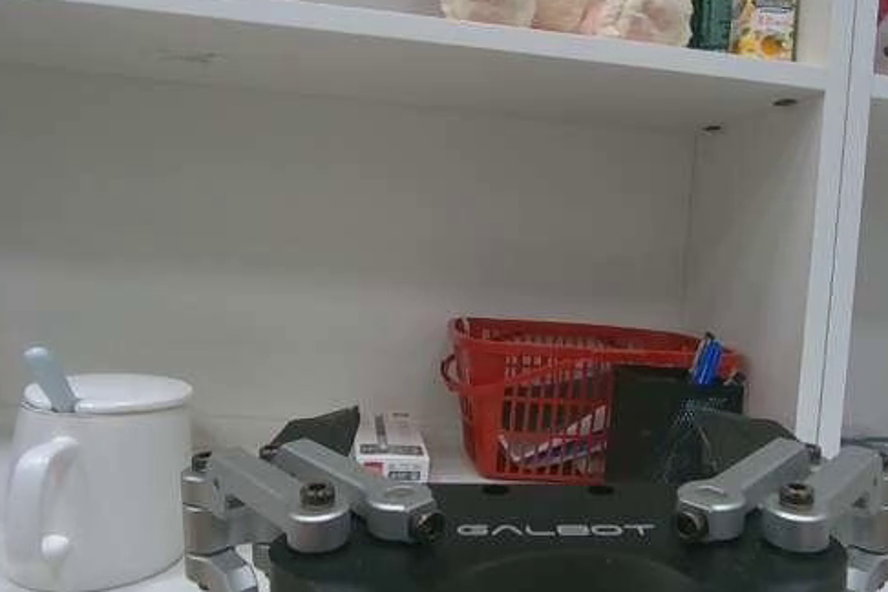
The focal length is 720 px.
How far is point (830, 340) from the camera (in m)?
0.539
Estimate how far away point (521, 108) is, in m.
0.687
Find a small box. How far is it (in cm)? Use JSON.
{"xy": [766, 0], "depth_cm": 57.1}
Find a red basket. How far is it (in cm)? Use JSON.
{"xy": [530, 380], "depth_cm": 56.4}
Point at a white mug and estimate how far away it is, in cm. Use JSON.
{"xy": [92, 503], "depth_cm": 35.6}
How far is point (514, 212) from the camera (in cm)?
74.1
